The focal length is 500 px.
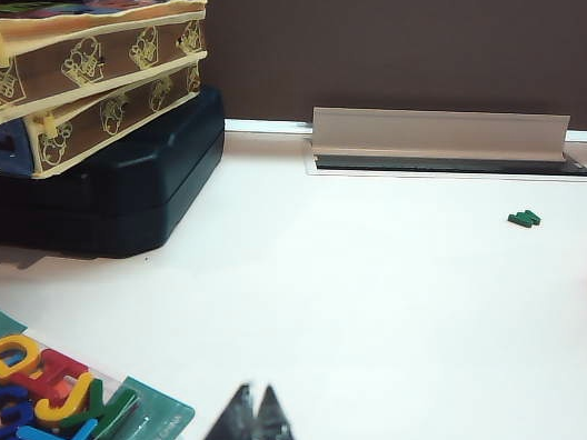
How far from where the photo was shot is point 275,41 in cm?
68.7

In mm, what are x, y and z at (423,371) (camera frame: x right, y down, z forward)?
(86, 101, 338)

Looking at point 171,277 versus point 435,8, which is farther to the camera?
point 435,8

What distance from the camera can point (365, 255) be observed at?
463 millimetres

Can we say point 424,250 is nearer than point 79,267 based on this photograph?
No

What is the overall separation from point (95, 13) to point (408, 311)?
1.090 feet

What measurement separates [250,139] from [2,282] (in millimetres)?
396

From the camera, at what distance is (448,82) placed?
2.356 ft

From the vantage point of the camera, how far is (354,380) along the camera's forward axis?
1.077 feet

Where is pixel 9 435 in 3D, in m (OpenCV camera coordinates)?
(-0.128, 0.097, 0.234)

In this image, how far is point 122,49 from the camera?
0.410 m

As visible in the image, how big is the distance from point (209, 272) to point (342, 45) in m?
0.412

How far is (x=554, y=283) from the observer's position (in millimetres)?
436

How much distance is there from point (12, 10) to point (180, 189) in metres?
0.193

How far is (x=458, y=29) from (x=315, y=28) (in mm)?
196

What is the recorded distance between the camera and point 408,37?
2.247 ft

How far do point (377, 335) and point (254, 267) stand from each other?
12.5 centimetres

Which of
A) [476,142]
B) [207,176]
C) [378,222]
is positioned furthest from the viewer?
[476,142]

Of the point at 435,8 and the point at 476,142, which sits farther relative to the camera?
the point at 476,142

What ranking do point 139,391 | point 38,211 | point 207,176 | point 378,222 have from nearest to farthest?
point 139,391
point 38,211
point 378,222
point 207,176

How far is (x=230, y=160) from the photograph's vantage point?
650 millimetres

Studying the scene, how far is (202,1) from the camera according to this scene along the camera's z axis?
1.609 ft

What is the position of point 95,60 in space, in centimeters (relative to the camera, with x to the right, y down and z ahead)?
(-15.0, -12.1, 38.4)
